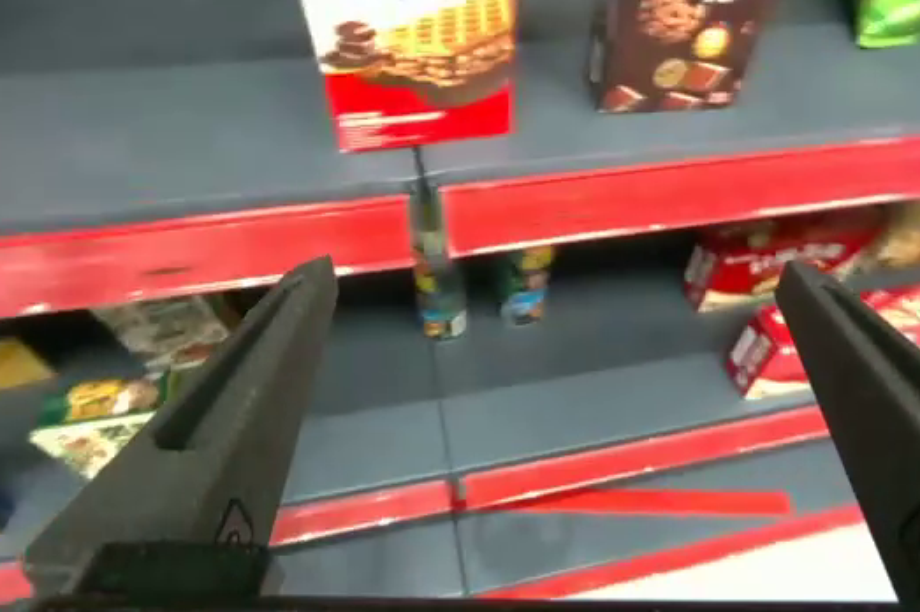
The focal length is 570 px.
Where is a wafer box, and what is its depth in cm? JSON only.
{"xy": [421, 50], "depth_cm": 30.5}
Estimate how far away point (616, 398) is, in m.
0.718
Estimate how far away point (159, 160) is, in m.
0.318
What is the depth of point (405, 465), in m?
0.644
